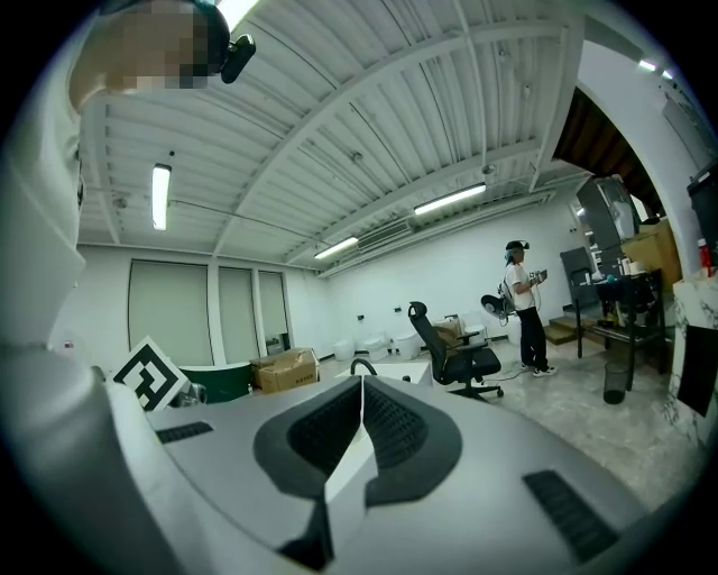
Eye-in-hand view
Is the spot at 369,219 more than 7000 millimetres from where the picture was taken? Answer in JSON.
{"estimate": false}
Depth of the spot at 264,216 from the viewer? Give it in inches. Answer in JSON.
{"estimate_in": 94.3}
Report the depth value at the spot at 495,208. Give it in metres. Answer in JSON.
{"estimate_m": 2.511}
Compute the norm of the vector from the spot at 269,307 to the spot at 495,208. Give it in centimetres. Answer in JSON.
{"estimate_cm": 525.2}
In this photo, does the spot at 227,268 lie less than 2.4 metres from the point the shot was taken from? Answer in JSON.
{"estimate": false}
